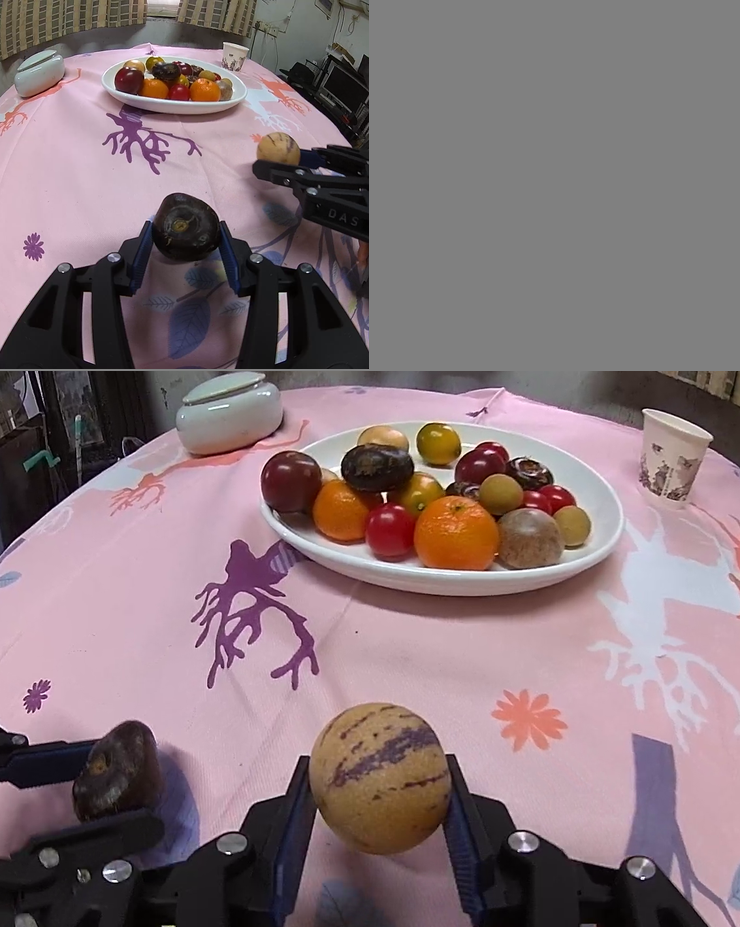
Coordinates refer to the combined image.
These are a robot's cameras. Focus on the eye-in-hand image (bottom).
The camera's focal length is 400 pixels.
The tan purple-streaked fruit at (380, 779) has a width of 36 mm.
In terms of distance to the camera, between the tan purple-streaked fruit at (380, 779) and the white plate at (601, 546) the larger belongs to the white plate.
